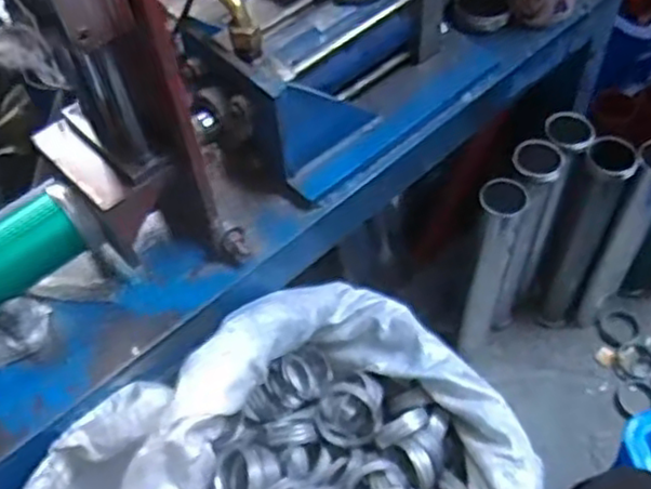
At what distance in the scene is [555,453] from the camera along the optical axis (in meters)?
0.947

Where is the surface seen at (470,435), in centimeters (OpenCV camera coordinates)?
(13.0, 17.0, 62.0)

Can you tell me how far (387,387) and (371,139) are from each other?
0.229 metres

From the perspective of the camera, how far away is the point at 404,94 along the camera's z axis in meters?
0.675

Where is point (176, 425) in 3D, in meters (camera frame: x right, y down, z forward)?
(-0.096, 0.119, 0.465)

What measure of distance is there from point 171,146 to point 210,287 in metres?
0.117

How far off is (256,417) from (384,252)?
1.229ft

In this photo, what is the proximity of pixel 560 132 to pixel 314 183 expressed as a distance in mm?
429

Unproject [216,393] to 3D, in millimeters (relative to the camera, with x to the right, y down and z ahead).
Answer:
(-73, 102, 483)

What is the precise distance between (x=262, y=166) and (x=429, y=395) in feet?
0.824

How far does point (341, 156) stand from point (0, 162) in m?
0.366

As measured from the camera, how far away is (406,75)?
2.251 ft

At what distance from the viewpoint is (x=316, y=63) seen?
610 millimetres

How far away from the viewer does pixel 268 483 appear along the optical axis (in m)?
0.601

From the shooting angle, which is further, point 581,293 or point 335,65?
point 581,293

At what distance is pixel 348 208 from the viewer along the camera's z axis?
0.669 m

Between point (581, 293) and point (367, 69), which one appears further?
point (581, 293)

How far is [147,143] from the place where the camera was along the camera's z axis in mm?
502

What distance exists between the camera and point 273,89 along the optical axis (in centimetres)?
54.1

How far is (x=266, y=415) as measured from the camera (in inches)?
26.52
